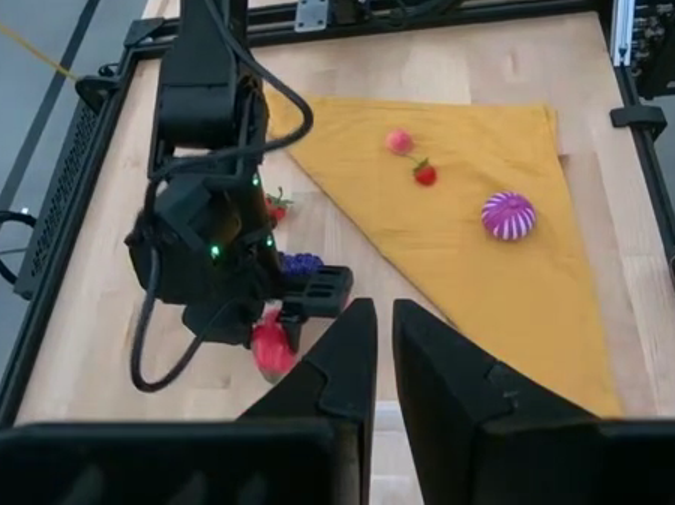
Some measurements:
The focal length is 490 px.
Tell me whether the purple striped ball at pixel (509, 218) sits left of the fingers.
no
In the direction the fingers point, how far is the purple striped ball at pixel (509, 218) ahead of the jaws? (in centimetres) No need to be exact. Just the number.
40
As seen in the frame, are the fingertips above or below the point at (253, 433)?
above
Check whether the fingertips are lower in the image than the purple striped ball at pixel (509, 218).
yes
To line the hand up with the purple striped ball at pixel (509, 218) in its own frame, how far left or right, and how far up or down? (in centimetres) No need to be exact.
17 right, then 10 down
